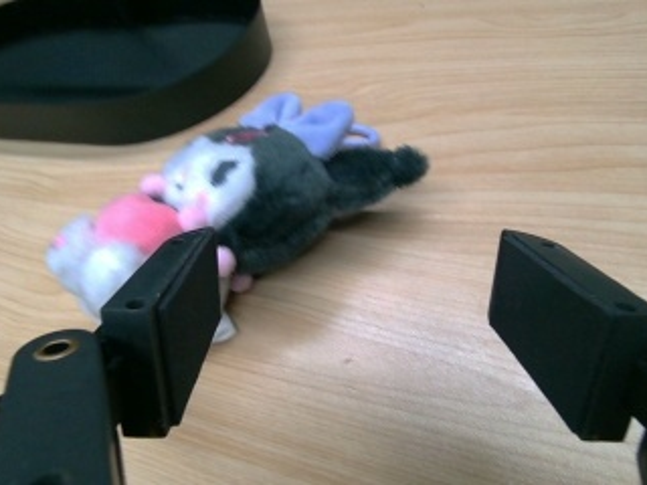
camera range to the surface at x=371, y=344: 0.152 meters
the surface at x=217, y=366-the surface at x=409, y=106 closer to camera: the surface at x=217, y=366
the surface at x=219, y=423 depth (from camera): 0.145 meters
the surface at x=290, y=425 compared to the surface at x=73, y=87, nearer: the surface at x=290, y=425
spatial distance the surface at x=409, y=106 to the surface at x=330, y=334: 0.134 meters
